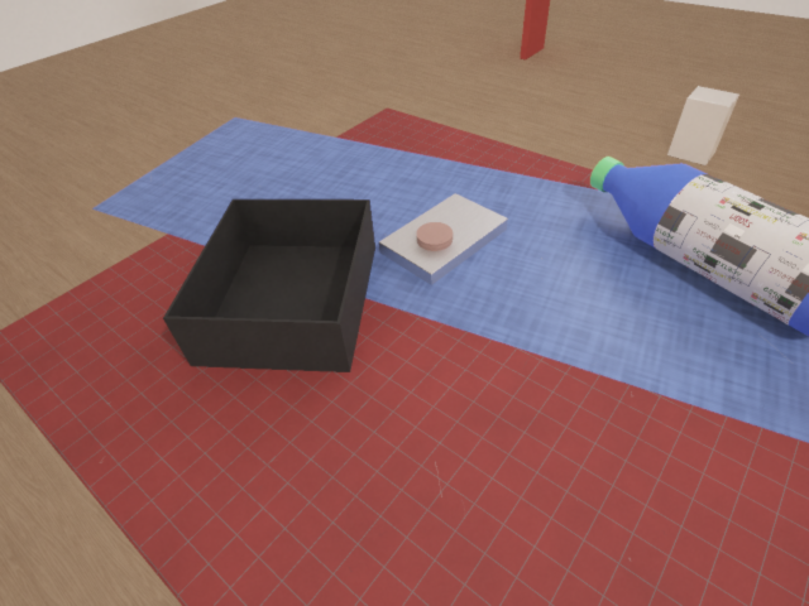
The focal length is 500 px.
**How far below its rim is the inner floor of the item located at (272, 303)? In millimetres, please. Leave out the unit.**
51

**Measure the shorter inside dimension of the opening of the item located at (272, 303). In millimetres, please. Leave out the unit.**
118

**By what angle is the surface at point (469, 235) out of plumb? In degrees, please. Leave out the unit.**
89

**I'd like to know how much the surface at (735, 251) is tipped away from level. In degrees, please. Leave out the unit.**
68

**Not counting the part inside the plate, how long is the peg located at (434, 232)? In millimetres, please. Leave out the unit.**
8

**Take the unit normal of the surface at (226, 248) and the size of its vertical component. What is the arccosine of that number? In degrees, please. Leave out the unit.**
90

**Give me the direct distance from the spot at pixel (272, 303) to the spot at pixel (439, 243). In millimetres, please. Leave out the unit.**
150

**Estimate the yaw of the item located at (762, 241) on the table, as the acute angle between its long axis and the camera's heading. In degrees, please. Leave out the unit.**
31

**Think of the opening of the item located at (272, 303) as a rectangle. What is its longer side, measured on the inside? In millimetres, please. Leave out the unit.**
140

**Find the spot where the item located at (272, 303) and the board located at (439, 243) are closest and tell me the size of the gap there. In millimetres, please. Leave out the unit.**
5

